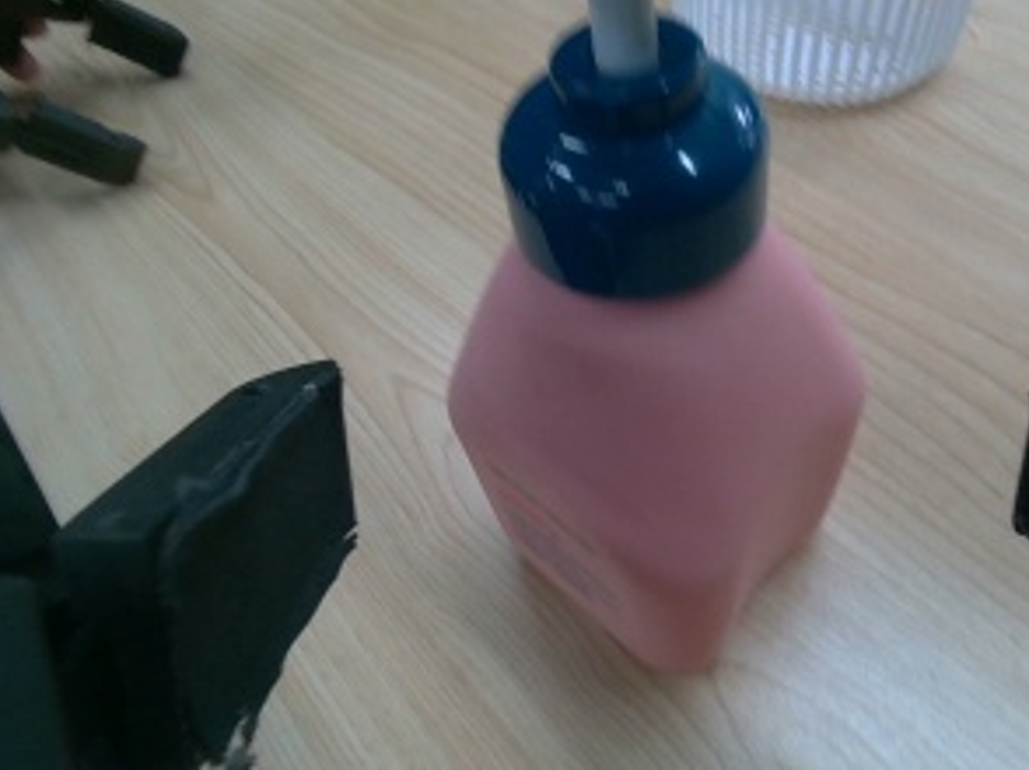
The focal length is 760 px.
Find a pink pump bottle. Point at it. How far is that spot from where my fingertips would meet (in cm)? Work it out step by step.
Where the fingertips would meet: at (674, 393), depth ≈ 11.2 cm
Pink pump bottle: at (659, 376), depth ≈ 11.2 cm
Forward = object depth - fingertip depth = 11.2 - 11.2 = 0.0 cm
Right of the fingertips ≈ -0.2 cm
Down from the fingertips ≈ -0.3 cm
Total distance = sqrt(forward^2 + right^2 + down^2) = sqrt(0.0^2 + (-0.2)^2 + (-0.3)^2) = 0.4 cm
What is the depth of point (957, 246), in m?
0.256
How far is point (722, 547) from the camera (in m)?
0.129
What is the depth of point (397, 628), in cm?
19.4
